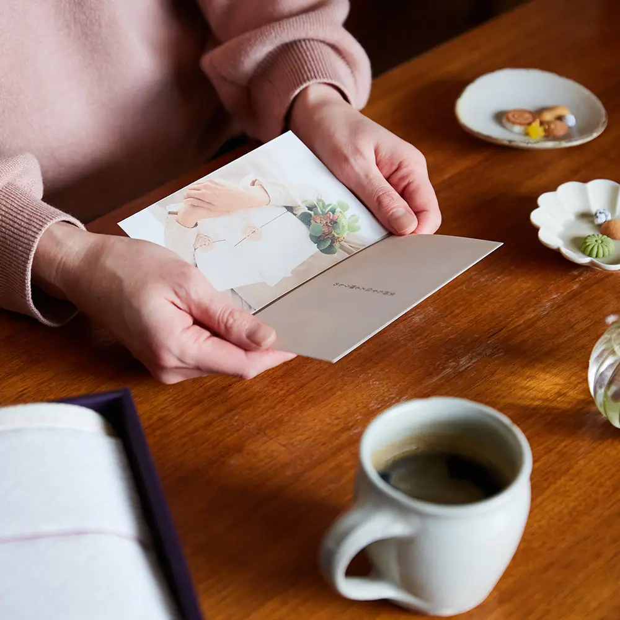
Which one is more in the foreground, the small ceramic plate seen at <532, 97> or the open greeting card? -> The open greeting card.
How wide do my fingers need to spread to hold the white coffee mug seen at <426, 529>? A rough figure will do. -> ~10 cm.
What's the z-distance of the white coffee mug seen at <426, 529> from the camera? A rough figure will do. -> ~50 cm.
